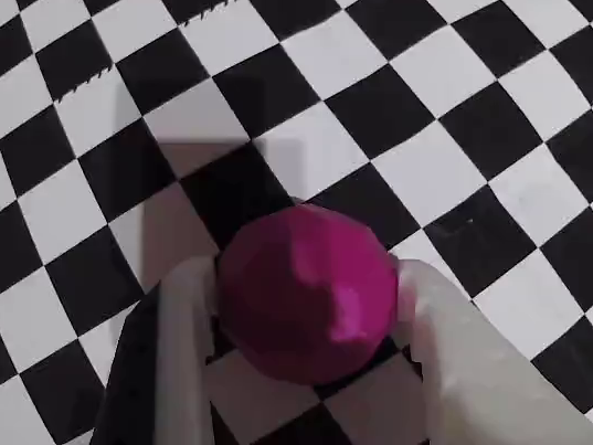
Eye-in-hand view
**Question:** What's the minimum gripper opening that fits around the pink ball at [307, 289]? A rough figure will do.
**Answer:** 4 centimeters

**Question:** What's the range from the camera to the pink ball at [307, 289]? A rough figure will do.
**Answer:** 11 centimeters

